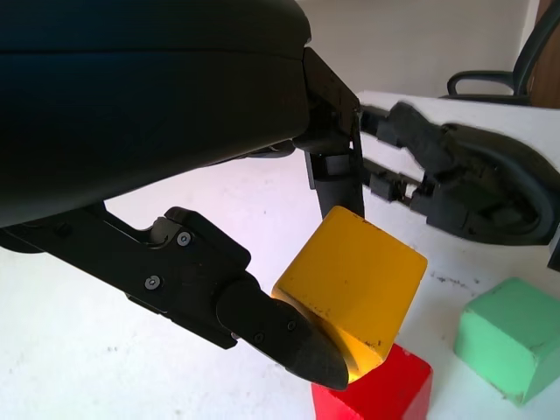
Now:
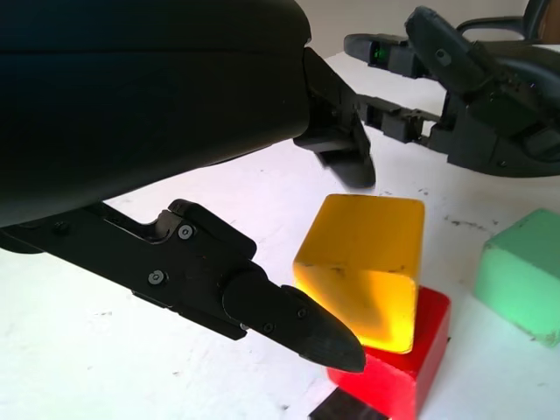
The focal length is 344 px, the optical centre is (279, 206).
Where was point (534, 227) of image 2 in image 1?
[505, 296]
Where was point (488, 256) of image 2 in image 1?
[465, 319]
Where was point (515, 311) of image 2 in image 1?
[489, 371]
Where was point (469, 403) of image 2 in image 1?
out of view
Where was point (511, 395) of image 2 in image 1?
out of view
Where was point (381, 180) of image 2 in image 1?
hidden
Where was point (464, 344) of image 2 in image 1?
[443, 398]
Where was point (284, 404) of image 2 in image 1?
out of view
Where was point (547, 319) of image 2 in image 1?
[516, 381]
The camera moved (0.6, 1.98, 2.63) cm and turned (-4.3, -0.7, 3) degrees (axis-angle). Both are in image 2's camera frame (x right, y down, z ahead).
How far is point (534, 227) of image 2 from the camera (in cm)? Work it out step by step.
In image 1: (505, 296)
Lens distortion: small
With the camera's turn undone = (505, 296) rotated by (4.3, 0.7, -3) degrees = (511, 258)
Shift in y = 258 - 227 = 31 px
Pixels from centre = 258 - 206 = 52 px
Depth = (focal length × move down - pixels from centre × move ahead) / shift = (344 × 1.98 - 52 × 2.63) / 31 = (681.12 - 136.76) / 31 = 544.36 / 31 = 17.6 cm
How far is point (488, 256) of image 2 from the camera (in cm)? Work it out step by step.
In image 1: (465, 319)
Lens distortion: small
With the camera's turn undone = (465, 319) rotated by (4.3, 0.7, -3) degrees = (472, 282)
Shift in y = 282 - 256 = 26 px
Pixels from centre = 282 - 206 = 76 px
Depth = (focal length × move down - pixels from centre × move ahead) / shift = (344 × 1.98 - 76 × 2.63) / 26 = (681.12 - 199.88) / 26 = 481.24 / 26 = 18.5 cm
